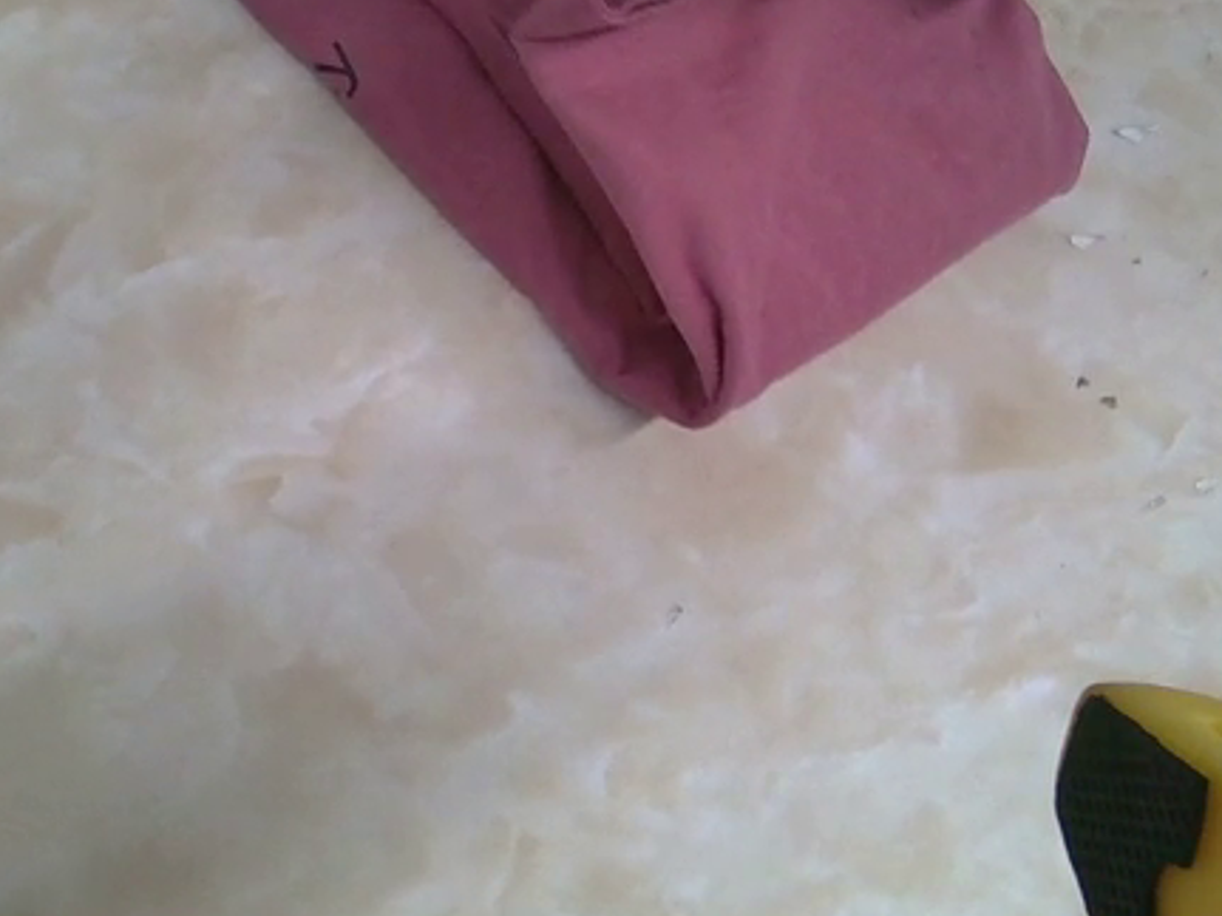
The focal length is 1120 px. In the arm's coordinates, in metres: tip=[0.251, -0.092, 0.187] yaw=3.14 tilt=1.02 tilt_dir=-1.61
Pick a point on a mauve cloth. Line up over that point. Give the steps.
Mauve cloth: pixel (715, 140)
Where the gripper would land: (462, 911)
Gap right in the image ≈ 0.054 m
Gap up in the image ≈ 0.153 m
Image right, in the arm's axes = (cos(yaw), sin(yaw)) = (cos(3.14), sin(3.14)) = (-1.000, 0.002)
Image up, in the arm's axes = (-sin(yaw), cos(yaw)) = (-0.002, -1.000)
Move = gap right × image right + gap up × image up = 0.054 × (-1.000, 0.002) + 0.153 × (-0.002, -1.000) = (-0.054, -0.153) m
Target = tip + move = (0.251, -0.092) + (-0.054, -0.153) = (0.197, -0.245) m
Distance to move = √((-0.054)² + (-0.153)²) = 0.162 m
Lined up before the move (within 0.02 m)? 0.162 ≥ 0.02, so no
